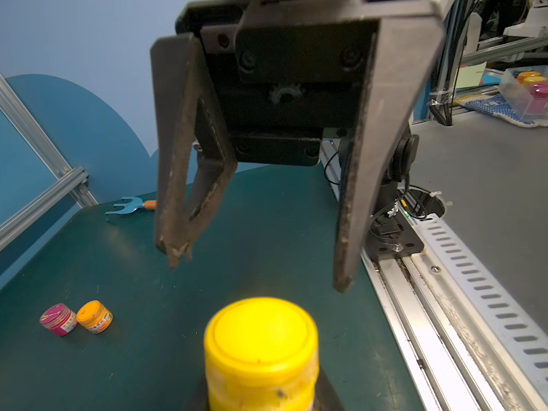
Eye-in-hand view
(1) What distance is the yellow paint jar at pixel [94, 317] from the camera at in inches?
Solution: 12.5 inches.
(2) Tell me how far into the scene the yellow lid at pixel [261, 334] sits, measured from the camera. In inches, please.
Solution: 2.6 inches.
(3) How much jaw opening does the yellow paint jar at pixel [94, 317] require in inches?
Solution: 1.7 inches.
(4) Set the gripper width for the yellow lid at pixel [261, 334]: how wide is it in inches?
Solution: 1.3 inches.
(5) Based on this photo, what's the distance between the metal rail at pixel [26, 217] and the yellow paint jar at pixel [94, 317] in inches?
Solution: 14.2 inches.
